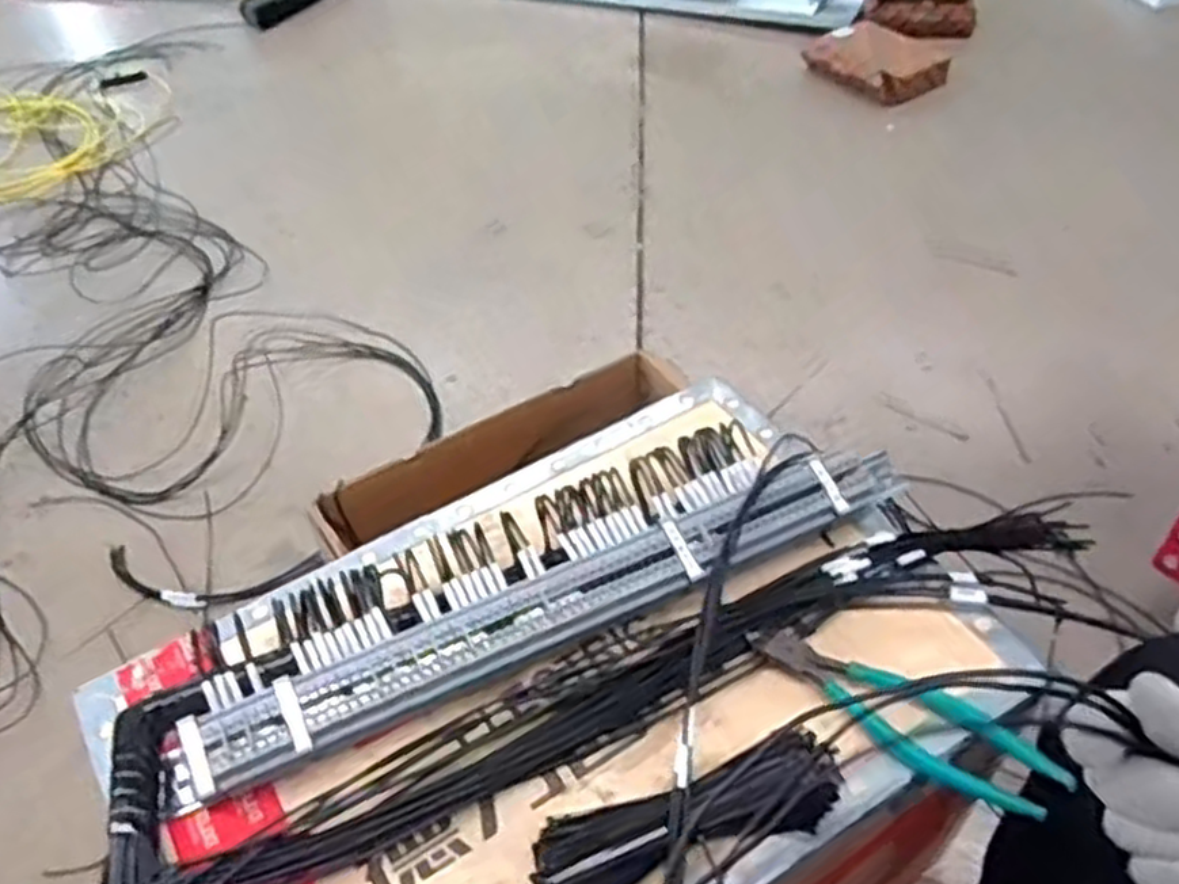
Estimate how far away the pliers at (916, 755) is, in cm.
54.5
